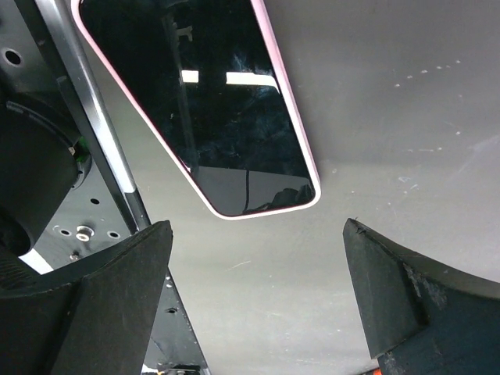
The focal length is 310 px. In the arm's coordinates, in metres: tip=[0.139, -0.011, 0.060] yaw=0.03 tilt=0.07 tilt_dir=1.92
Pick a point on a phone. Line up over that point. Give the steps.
Phone: at (197, 64)
Spot straight below the gripper: (258, 168)
Offset right in the image ~ -0.026 m
Offset up in the image ~ 0.062 m
Image right, in the arm's axes = (cos(yaw), sin(yaw)) = (cos(0.03), sin(0.03)) = (1.000, 0.030)
Image up, in the arm's axes = (-sin(yaw), cos(yaw)) = (-0.030, 1.000)
Move = offset right * image right + offset up * image up = -0.026 * (1.000, 0.030) + 0.062 * (-0.030, 1.000) = (-0.028, 0.061) m
Goal = tip + move = (0.139, -0.011) + (-0.028, 0.061) = (0.111, 0.050) m
Distance to move = sqrt((-0.028)**2 + 0.061**2) = 0.067 m
Lined up already (within 0.02 m)? 0.067 >= 0.02, so no
